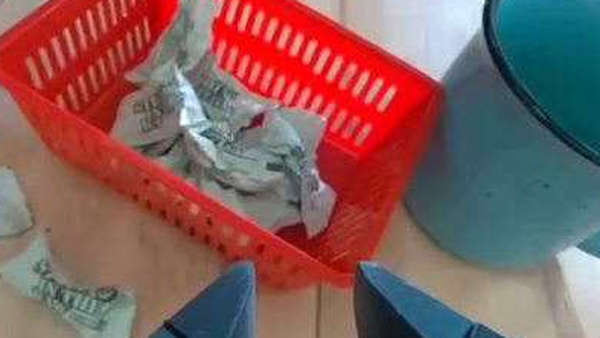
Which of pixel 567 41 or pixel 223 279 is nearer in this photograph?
pixel 223 279

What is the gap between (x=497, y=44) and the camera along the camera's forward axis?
0.606ft

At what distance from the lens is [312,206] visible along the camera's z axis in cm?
22.2

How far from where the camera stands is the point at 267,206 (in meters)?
0.216

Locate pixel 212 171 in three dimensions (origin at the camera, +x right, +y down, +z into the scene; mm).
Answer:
(-37, 1, 208)

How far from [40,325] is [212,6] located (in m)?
0.158

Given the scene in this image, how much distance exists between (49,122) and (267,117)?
0.091 meters

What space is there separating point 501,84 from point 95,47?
0.167 metres

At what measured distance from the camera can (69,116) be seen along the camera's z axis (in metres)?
0.164

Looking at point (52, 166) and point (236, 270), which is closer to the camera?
point (236, 270)

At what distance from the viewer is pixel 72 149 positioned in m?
0.192

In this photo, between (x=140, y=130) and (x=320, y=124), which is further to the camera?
(x=320, y=124)

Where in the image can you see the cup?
(590, 131)

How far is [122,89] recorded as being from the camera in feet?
0.799

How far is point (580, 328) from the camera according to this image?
0.248 meters

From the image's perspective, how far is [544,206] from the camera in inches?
7.76

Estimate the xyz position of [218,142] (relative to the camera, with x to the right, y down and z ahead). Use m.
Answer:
(-0.034, -0.011, 0.209)

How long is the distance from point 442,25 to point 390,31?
43mm
